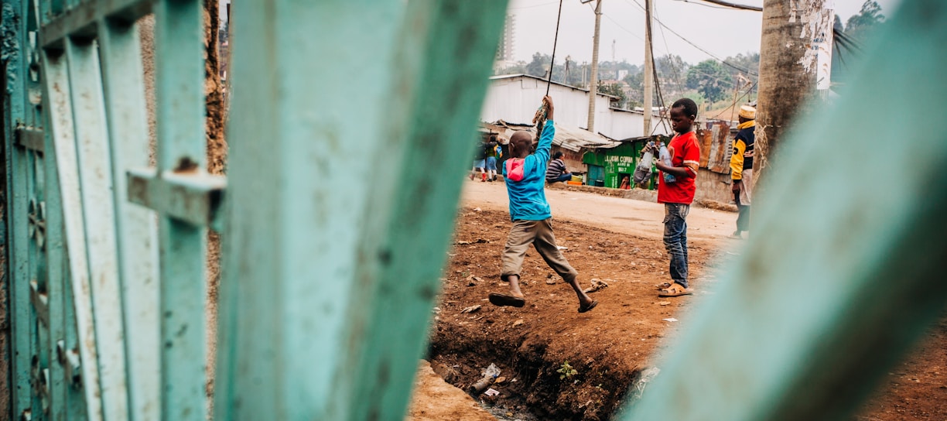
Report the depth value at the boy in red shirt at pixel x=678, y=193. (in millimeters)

4888

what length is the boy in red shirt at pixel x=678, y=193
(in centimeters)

128.2

